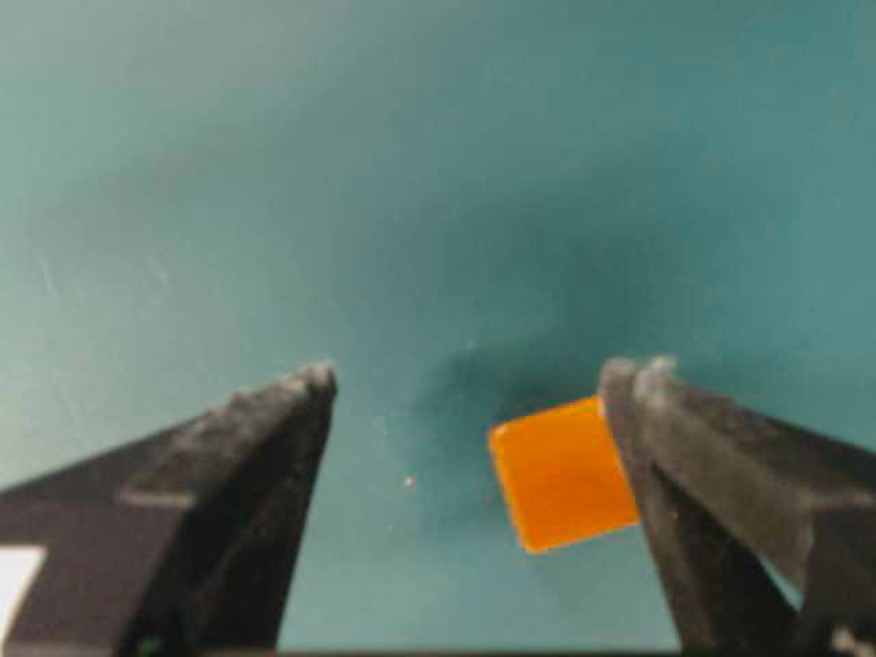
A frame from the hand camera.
The distance between the camera and the orange block at (561,472) comes out to 15.4 cm.
From the image, the width of the orange block at (561,472) is estimated at 2.1 cm.
